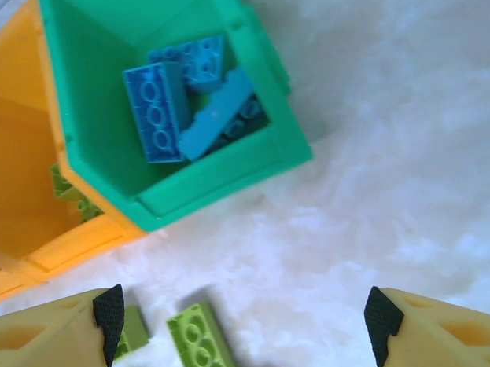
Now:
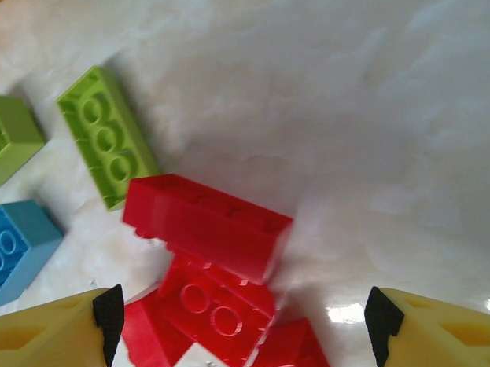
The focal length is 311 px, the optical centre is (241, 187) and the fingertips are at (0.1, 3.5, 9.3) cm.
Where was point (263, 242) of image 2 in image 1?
out of view
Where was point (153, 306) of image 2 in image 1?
out of view
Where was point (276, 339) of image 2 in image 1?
out of view
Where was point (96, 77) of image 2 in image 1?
[196, 307]
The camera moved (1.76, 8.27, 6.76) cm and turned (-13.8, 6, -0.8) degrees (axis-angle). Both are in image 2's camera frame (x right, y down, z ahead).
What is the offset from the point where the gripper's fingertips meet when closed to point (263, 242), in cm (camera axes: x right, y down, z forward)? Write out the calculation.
Match in image 1: out of view, so can't triangulate
Estimated depth ≈ 10.7 cm
Right of the camera = (x − centre x) × depth / focal length = (263 − 241) × 10.7 / 311 = 0.8 cm
Down from the camera = (y − centre y) × depth / focal length = (242 − 187) × 10.7 / 311 = 1.9 cm
From the fingertips = (right, down, depth) − fingertips = (0.8, 1.9, 10.7) − (0.1, 3.5, 9.3) = (0.7, -1.6, 1.4) cm
Between the fingers? no
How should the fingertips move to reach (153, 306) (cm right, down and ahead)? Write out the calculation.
Match in image 1: out of view, so can't triangulate
Estimated depth ≈ 13.2 cm
Right of the camera = (x − centre x) × depth / focal length = (153 − 241) × 13.2 / 311 = -3.7 cm
Down from the camera = (y − centre y) × depth / focal length = (306 − 187) × 13.2 / 311 = 5.1 cm
From the fingertips = (right, down, depth) − fingertips = (-3.7, 5.1, 13.2) − (0.1, 3.5, 9.3) = (-3.8, 1.6, 3.9) cm
Between the fingers? no
